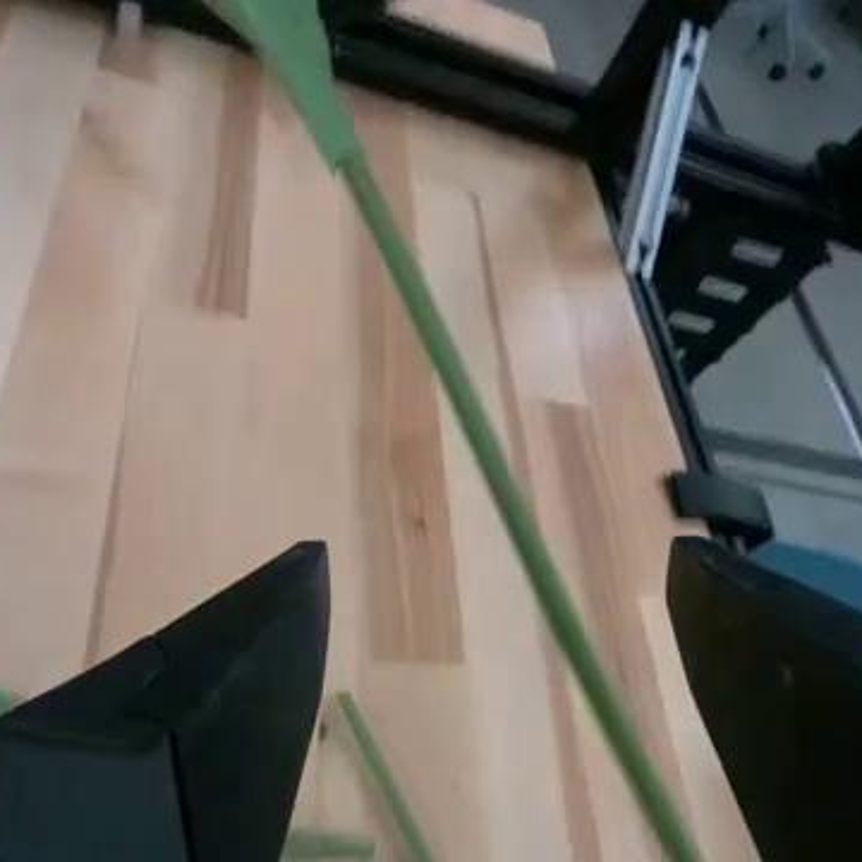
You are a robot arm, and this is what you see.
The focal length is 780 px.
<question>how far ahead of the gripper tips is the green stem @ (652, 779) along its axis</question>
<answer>13.0 cm.</answer>
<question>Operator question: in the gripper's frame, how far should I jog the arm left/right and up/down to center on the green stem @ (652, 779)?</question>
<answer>7.0 cm to the right, 16.1 cm down.</answer>
